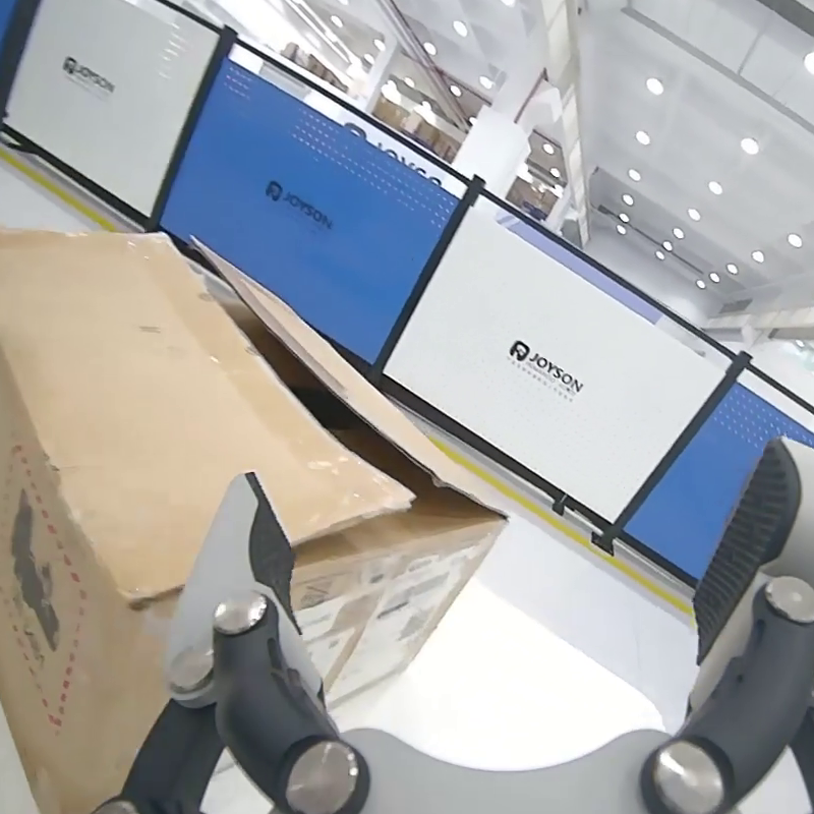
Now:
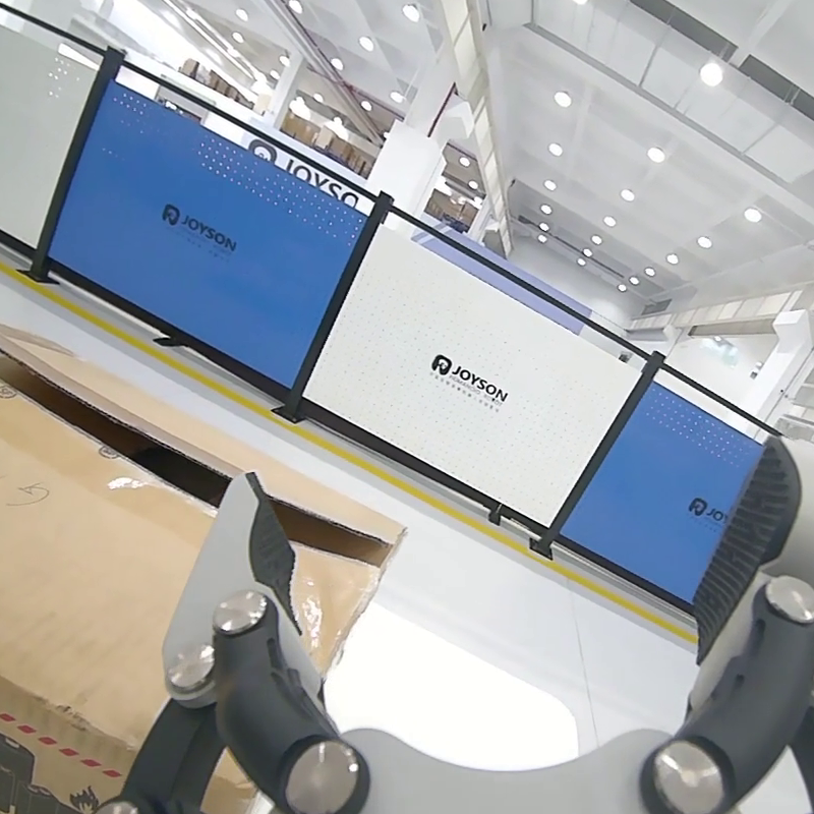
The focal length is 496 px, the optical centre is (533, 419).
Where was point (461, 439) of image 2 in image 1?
[531, 425]
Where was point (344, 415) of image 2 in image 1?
[421, 395]
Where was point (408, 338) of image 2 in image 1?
[488, 322]
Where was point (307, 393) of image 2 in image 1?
[387, 370]
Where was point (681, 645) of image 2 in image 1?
hidden
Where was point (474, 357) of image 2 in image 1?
[552, 345]
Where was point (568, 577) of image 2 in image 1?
[628, 575]
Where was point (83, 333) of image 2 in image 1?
hidden
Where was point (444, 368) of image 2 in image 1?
[521, 354]
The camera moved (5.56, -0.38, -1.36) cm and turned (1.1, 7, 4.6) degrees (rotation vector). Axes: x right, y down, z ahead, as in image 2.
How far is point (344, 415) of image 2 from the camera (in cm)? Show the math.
Same point in image 1: (421, 395)
Lens distortion: small
Without the rotation = (421, 395) rotated by (-1.1, -7, -4.6) degrees = (354, 416)
Parallax in x = 354 - 344 = 10 px
Pixels from centre = 354 - 533 = -179 px
Depth = (focal length · move right - pixels from centre · move ahead) / parallax = (496 · 5.56 - (-179) · (-1.36)) / 10 = (2757.76 - 243.44) / 10 = 2514.32 / 10 = 251.4 cm
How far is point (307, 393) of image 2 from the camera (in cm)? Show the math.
Same point in image 1: (387, 370)
Lens distortion: small
Without the rotation = (387, 370) rotated by (-1.1, -7, -4.6) degrees = (315, 392)
Parallax in x = 315 - 307 = 8 px, too small to triangulate
Estimated depth ≈ 249.4 cm
